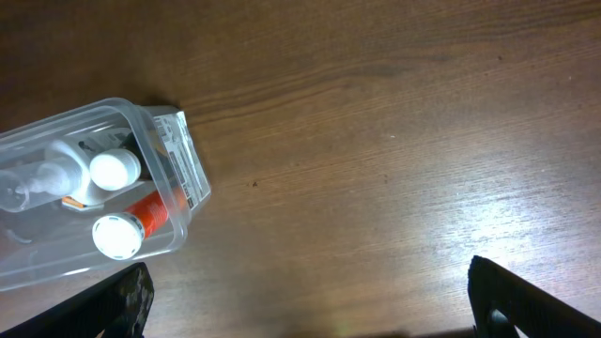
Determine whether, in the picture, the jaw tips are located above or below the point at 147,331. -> above
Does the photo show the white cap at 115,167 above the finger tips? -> yes
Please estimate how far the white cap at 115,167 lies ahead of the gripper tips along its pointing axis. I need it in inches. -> approx. 5.1 in
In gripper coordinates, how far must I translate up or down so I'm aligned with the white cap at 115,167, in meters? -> down by 0.021 m
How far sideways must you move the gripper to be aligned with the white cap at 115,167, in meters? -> left by 0.134 m
